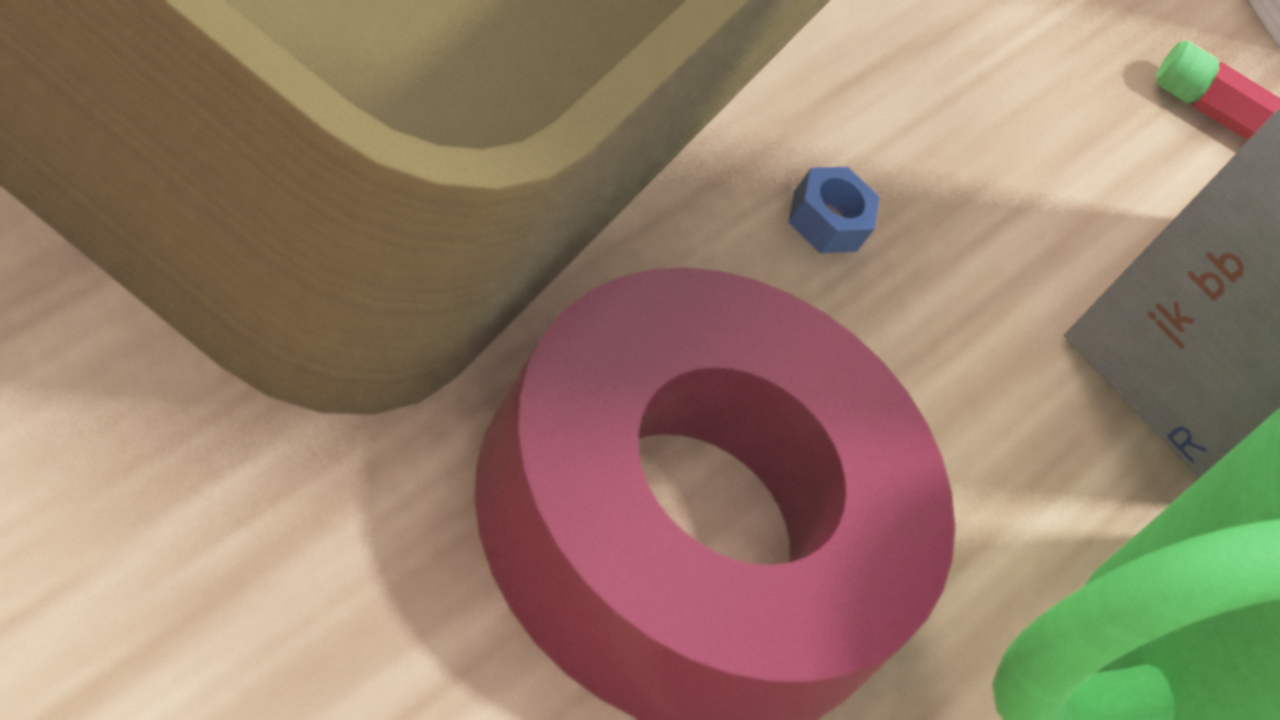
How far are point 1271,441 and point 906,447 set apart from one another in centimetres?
5.2

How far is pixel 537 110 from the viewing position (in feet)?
1.173

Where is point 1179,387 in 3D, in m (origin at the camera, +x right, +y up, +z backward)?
(0.089, -0.005, -0.367)

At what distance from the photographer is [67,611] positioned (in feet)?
0.929

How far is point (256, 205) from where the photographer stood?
286mm

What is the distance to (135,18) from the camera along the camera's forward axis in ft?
0.910

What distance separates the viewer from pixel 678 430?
0.335m

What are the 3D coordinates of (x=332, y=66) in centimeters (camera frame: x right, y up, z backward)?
(-4.8, 4.6, -34.6)

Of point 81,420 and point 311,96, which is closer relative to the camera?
point 311,96

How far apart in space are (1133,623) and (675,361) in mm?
79

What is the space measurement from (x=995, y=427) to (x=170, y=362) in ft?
0.440

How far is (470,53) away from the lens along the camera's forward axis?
359mm

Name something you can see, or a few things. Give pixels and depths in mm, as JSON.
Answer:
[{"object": "nut", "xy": [842, 198], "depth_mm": 373}]

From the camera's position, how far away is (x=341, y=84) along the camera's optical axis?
345mm

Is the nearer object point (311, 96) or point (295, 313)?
point (311, 96)

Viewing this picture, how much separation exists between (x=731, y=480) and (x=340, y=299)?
73 mm

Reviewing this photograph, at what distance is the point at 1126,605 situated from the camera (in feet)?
0.896

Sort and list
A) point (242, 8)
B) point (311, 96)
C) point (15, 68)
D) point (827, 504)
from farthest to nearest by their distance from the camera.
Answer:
point (242, 8), point (827, 504), point (15, 68), point (311, 96)
